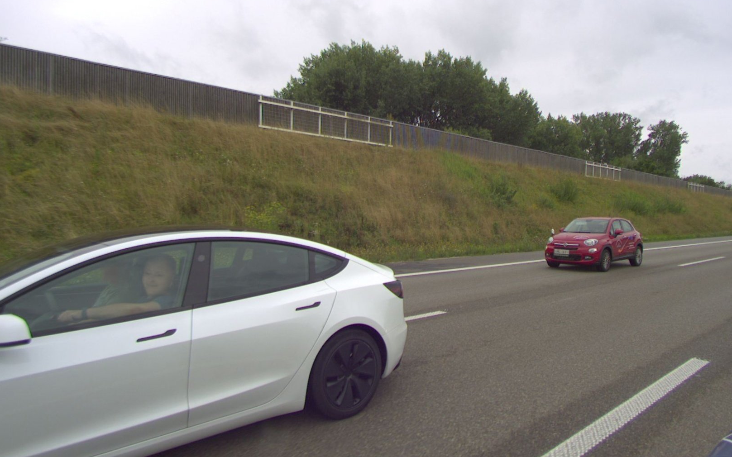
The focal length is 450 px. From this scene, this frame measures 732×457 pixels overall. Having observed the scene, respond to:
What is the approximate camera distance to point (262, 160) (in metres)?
22.6

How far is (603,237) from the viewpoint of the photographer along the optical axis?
13050 mm

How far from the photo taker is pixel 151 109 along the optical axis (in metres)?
21.7

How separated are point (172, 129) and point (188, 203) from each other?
555cm

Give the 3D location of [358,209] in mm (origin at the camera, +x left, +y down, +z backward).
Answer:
(355, -919, -22364)

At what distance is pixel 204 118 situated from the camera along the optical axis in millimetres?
24278

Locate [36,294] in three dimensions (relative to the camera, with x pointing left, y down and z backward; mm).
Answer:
(2523, 488, -3519)

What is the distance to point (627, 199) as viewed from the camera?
43607 mm

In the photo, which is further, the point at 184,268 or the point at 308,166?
the point at 308,166

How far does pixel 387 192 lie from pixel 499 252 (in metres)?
7.49

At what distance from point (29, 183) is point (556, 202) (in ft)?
115

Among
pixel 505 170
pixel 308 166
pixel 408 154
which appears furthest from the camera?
pixel 505 170

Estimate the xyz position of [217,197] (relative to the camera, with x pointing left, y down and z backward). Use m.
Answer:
(6.25, -1.27, -19.07)

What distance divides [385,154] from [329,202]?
883cm

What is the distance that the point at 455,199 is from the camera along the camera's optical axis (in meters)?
28.1

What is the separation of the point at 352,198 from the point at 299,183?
110 inches

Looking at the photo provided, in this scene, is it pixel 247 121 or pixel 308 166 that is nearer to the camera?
pixel 308 166

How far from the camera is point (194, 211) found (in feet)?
58.1

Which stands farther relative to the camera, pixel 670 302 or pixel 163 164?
pixel 163 164

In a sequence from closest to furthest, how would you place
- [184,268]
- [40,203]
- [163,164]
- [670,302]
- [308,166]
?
[184,268], [670,302], [40,203], [163,164], [308,166]

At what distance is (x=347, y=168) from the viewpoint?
26.1 m

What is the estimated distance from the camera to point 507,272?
41.0 ft

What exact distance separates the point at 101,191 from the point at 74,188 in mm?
803
